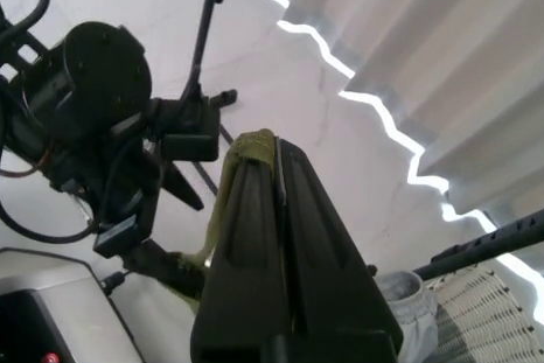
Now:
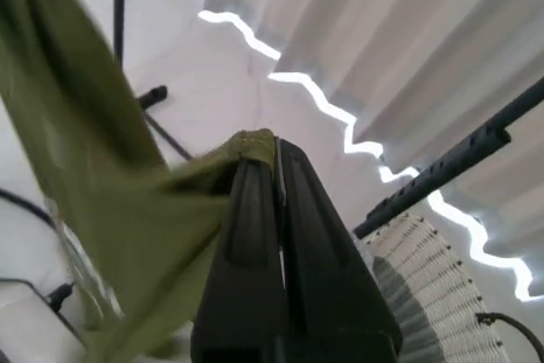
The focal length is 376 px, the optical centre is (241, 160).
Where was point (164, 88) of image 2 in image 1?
[234, 92]
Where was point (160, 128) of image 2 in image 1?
[224, 131]
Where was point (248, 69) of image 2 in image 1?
[319, 84]
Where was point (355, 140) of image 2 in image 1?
[420, 172]
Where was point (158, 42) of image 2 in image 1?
[233, 46]
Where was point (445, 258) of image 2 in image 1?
[513, 319]
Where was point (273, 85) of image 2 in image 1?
[343, 103]
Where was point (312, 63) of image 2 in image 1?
[385, 87]
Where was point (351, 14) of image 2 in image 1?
[438, 42]
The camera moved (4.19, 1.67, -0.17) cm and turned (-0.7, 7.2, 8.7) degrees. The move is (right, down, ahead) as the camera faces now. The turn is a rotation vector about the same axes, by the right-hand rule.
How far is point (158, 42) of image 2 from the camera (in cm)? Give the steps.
In image 1: (233, 46)
Lens distortion: small
Corrected for the turn = (233, 46) rotated by (0.7, -7.2, -8.7) degrees = (167, 46)
Shift in x = 167 - 158 = 9 px, too small to triangulate
Depth ≈ 143.8 cm
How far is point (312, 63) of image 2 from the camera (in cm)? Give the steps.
In image 1: (385, 87)
Lens distortion: small
Corrected for the turn = (385, 87) rotated by (0.7, -7.2, -8.7) degrees = (321, 68)
Shift in x = 321 - 312 = 9 px, too small to triangulate
Depth ≈ 145.5 cm
